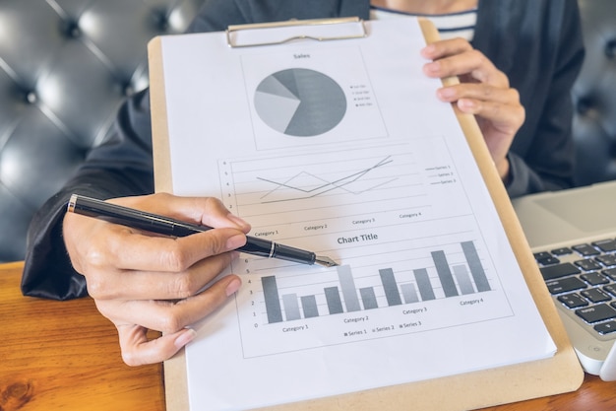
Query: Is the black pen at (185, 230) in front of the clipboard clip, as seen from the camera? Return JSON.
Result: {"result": true}
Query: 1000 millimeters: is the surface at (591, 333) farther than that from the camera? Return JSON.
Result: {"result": false}
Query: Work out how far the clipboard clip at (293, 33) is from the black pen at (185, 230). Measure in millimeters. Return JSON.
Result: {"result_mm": 183}
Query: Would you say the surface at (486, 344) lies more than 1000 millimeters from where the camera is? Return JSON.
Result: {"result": false}
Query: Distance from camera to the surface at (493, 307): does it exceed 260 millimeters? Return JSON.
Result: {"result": true}
